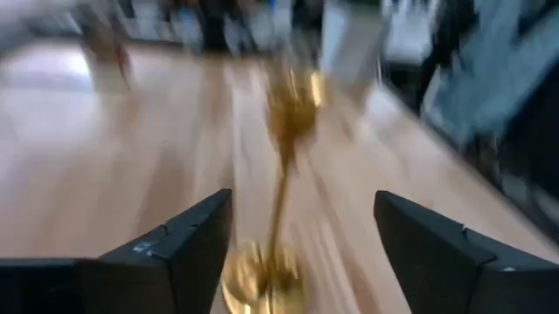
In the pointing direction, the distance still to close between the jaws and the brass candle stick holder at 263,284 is 7.0 cm.
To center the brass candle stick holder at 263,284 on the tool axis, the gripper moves 2.4 cm left and 10.5 cm down.
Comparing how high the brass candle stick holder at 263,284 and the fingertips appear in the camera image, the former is lower.
